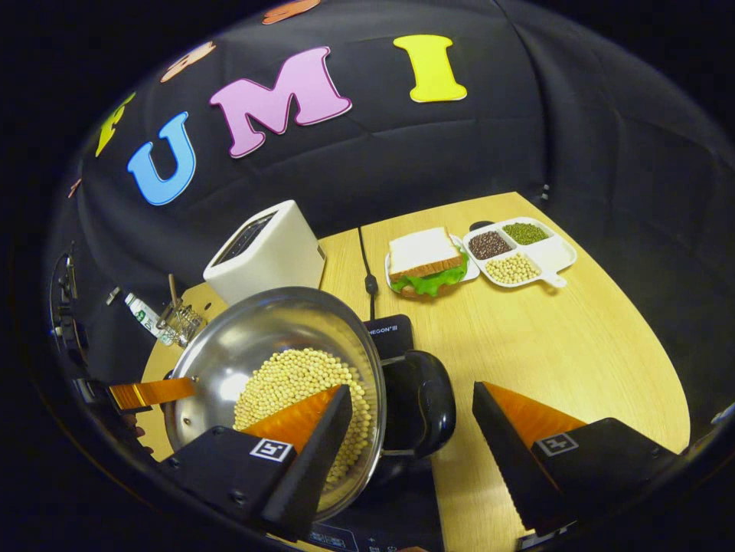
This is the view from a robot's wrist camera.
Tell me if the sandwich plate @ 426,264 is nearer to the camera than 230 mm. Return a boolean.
false
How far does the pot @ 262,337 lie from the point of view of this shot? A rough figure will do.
252 mm
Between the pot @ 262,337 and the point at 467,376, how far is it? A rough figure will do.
226 mm
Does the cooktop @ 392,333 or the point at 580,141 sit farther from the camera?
the point at 580,141
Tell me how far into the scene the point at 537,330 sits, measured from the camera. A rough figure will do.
220 mm
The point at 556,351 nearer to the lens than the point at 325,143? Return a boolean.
true
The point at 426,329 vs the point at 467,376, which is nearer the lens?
the point at 467,376
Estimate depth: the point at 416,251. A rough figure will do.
353 mm
